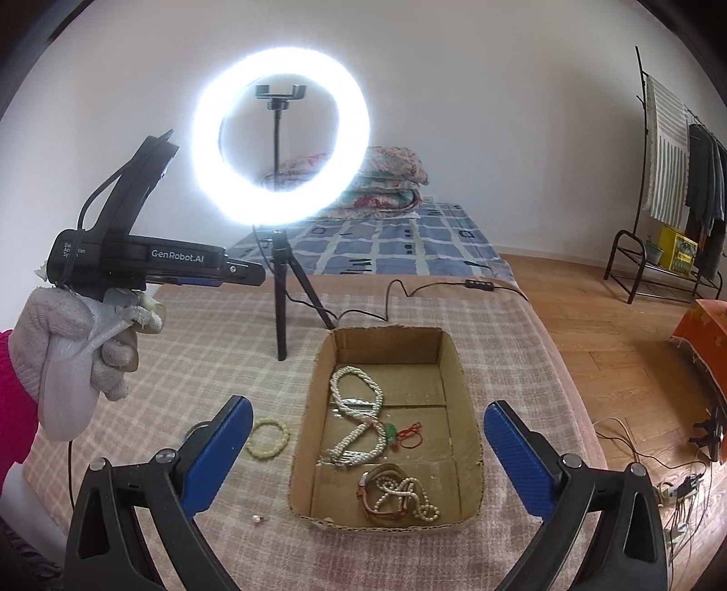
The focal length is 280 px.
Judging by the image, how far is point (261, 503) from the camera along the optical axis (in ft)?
0.79

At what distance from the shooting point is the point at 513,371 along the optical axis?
38.1 centimetres

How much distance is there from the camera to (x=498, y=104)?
112.5 cm

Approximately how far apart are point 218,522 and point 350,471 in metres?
0.17

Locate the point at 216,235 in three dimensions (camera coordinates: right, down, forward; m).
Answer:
(-0.571, -0.312, 0.933)

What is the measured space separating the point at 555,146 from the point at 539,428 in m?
1.75

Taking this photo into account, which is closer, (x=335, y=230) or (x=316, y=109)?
(x=335, y=230)

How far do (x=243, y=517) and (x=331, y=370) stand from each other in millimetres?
231

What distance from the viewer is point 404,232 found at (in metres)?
1.02

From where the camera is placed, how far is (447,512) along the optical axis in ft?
0.74

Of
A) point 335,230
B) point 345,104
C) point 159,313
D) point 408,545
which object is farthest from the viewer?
point 335,230

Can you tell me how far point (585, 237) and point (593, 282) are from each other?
0.38 metres

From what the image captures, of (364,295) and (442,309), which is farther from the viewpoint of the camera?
(364,295)

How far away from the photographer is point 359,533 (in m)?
0.21

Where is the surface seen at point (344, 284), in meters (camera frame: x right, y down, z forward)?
(-0.048, -0.074, 0.639)

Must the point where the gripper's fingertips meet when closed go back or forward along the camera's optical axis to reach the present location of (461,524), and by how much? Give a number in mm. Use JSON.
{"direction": "forward", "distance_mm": 43}

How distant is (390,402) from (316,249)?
663 mm

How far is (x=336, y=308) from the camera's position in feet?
1.83

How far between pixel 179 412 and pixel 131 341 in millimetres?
250

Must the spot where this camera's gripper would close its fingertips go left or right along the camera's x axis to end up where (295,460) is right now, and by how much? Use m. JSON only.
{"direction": "left", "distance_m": 0.065}

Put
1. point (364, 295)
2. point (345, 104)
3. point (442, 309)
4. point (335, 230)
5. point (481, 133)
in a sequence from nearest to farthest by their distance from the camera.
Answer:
point (345, 104) → point (442, 309) → point (364, 295) → point (335, 230) → point (481, 133)

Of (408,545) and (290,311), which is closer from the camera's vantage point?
(408,545)

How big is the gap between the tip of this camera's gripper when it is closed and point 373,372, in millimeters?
269

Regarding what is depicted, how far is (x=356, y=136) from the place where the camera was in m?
0.30

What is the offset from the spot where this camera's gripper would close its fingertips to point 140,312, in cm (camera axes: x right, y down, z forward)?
(-16.5, -4.0, 2.6)

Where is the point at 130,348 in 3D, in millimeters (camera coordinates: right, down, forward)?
(-174, 23, 151)

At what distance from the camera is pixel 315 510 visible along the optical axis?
233mm
